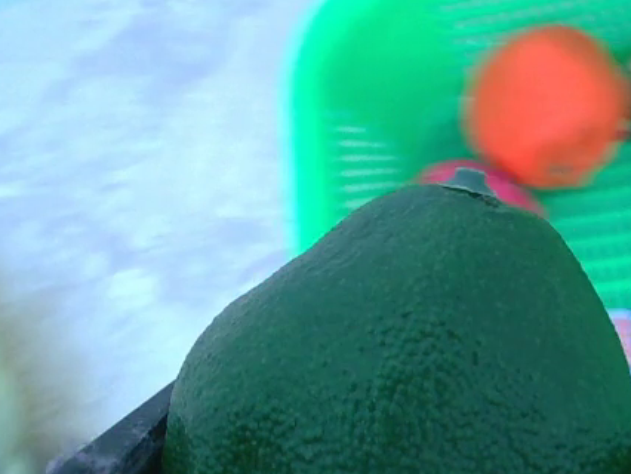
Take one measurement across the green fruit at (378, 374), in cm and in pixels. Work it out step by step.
Physical size ≈ 5.8 cm
Endpoints: (181, 374), (628, 374)
Size in the image = 628 - 181 = 447 px
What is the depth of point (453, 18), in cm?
27.9
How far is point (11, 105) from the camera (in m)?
0.438
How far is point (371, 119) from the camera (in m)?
0.290
